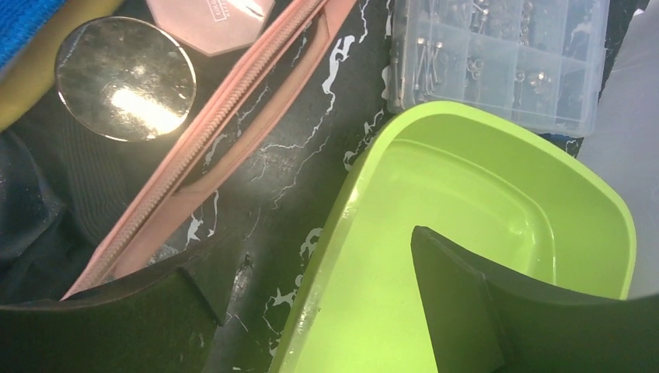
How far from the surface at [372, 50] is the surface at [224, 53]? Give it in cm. Estimated: 14.4 centimetres.
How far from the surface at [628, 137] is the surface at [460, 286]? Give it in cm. Estimated: 40.4 centimetres.
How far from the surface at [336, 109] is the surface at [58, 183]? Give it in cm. Estimated: 19.2 centimetres.
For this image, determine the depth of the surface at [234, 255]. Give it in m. 0.141 metres.
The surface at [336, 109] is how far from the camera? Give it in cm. Close to 27.0 centimetres.
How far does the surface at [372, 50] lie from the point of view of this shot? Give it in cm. I'd estimate 27.7 centimetres.
